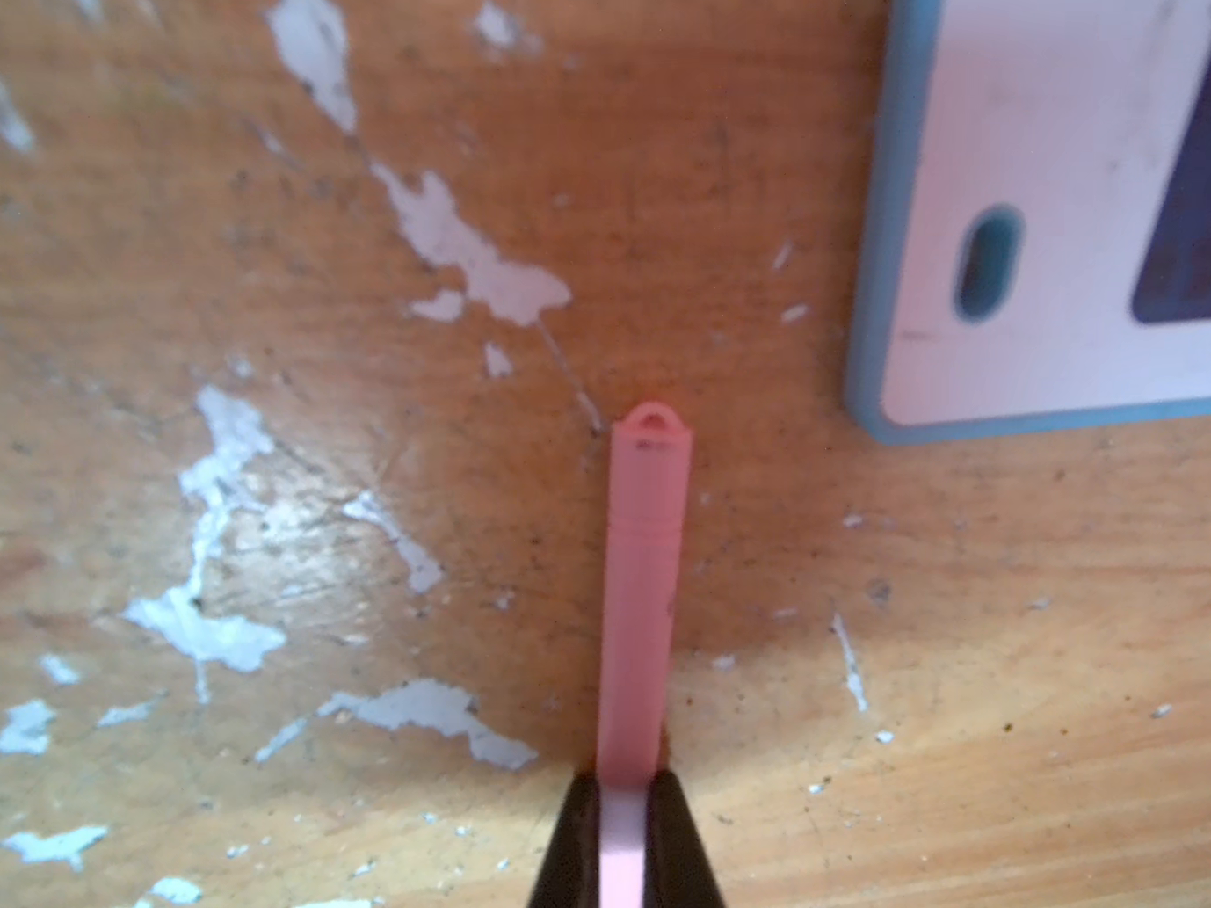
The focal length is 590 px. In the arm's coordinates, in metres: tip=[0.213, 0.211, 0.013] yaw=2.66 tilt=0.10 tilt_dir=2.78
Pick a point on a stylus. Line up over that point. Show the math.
Stylus: pixel (644, 596)
Where the gripper would land: (632, 810)
Offset right in the picture ≈ 0.001 m
Offset up in the picture ≈ 0.041 m
Picture right, in the arm's axes = (cos(yaw), sin(yaw)) = (cos(2.66), sin(2.66)) = (-0.886, 0.463)
Picture up, in the arm's axes = (-sin(yaw), cos(yaw)) = (-0.463, -0.886)
Move = offset right × picture right + offset up × picture up = 0.001 × (-0.886, 0.463) + 0.041 × (-0.463, -0.886) = (-0.020, -0.036) m
New position = tip + move = (0.213, 0.211) + (-0.020, -0.036) = (0.193, 0.175) m
Distance to move = √((-0.020)² + (-0.036)²) = 0.041 m
Lined up to begin with (within 0.02 m)? 0.041 ≥ 0.02, so no
